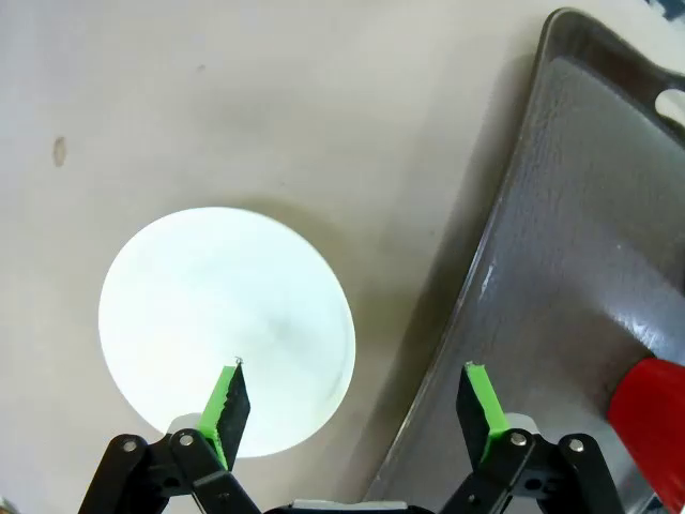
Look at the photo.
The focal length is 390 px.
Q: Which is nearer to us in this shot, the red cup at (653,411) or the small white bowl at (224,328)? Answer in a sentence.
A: In the comparison between the red cup at (653,411) and the small white bowl at (224,328), the closer to the camera is the small white bowl.
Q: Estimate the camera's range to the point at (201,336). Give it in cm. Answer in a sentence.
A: From the lens, the point at (201,336) is about 14.9 centimeters away.
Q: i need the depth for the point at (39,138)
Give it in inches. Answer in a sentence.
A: The point at (39,138) lies at roughly 6.7 inches from the camera.
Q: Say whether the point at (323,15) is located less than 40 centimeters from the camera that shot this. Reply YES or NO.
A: YES
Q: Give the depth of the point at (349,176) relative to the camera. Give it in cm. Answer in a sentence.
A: In this image, the depth of the point at (349,176) is roughly 18.4 centimeters.
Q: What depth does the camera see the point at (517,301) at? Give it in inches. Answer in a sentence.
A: The point at (517,301) has a depth from the camera of 7.8 inches.
